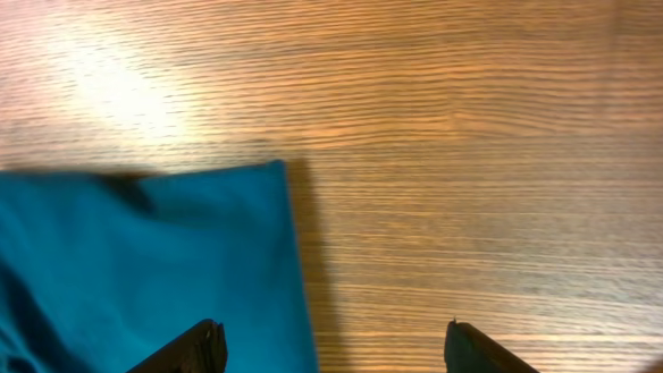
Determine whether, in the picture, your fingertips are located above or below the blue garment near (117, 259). Below.
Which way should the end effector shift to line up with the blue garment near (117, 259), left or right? Left.
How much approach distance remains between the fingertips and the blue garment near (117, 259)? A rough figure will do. 4in.
